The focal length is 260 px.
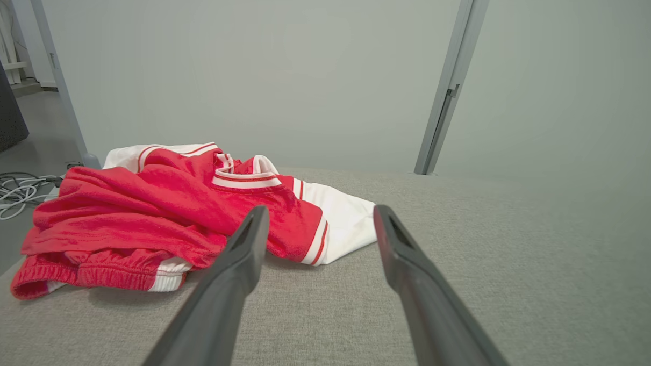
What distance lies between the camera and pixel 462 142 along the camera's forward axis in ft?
2.592

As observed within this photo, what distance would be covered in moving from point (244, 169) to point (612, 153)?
1139 mm

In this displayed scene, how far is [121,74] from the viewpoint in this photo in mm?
659

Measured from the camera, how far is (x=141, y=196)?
0.845 ft

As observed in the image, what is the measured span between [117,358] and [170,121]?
2.231ft

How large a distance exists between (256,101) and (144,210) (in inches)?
20.26

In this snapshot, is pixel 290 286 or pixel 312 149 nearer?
pixel 290 286

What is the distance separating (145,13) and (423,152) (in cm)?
79.7

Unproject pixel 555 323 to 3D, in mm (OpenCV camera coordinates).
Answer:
(205, 125, 218)

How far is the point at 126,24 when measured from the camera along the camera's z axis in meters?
0.610

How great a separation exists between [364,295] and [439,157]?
2.253 ft

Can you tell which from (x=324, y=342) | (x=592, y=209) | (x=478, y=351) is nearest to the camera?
(x=478, y=351)

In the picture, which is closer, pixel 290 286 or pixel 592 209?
pixel 290 286

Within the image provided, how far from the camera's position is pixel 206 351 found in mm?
59

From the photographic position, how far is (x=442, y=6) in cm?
62.5

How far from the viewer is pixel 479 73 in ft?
2.302

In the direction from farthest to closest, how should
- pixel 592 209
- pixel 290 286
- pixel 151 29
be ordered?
pixel 151 29, pixel 592 209, pixel 290 286

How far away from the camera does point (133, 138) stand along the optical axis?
0.735m

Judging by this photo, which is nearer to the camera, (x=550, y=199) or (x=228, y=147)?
(x=550, y=199)

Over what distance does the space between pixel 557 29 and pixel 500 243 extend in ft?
2.282

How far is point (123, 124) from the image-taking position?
28.23 inches

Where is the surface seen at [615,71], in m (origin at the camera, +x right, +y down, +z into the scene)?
(0.813, -0.315, 0.695)

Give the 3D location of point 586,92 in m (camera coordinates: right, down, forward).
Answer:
(0.747, -0.262, 0.721)
